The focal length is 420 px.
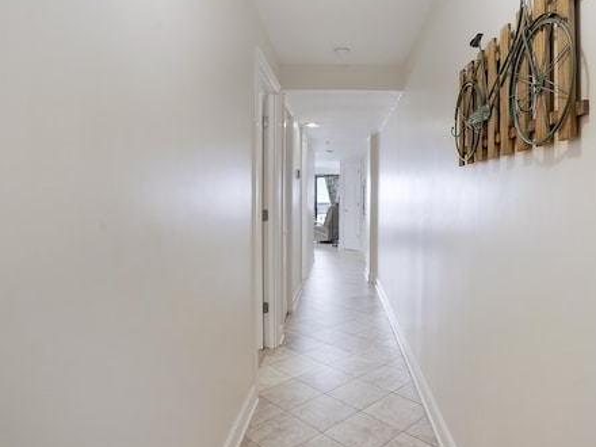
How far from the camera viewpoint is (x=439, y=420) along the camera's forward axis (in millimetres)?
2129

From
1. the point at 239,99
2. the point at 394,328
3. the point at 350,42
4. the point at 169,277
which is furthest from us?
the point at 394,328

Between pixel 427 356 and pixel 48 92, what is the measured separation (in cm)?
233

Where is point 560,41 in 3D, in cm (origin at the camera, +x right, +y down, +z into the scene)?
(60, -42, 87)

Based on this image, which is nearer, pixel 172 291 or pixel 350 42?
pixel 172 291

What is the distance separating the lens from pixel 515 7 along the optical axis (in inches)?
46.5

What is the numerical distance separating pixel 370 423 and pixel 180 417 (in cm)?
129

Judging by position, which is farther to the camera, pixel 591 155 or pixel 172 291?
pixel 172 291

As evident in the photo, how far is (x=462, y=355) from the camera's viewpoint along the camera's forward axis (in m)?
1.76

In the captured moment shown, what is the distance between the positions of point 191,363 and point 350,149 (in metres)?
7.22

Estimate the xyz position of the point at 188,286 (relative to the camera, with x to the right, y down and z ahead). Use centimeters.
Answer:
(-37, 22, 151)

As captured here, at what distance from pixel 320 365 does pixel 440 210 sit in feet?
5.50

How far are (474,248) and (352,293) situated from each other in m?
4.02

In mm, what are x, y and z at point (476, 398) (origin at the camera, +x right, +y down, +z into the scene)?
(703, 689, 1590)

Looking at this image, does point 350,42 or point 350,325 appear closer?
point 350,42

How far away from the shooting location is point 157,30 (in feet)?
4.01

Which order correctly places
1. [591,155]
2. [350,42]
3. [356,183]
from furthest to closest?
[356,183]
[350,42]
[591,155]

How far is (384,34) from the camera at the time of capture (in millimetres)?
2959

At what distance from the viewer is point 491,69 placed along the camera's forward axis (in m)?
1.36

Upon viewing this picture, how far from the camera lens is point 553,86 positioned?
35.8 inches

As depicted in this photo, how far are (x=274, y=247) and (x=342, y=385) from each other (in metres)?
1.19

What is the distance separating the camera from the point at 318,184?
15170mm

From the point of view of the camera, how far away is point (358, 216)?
9.89 metres
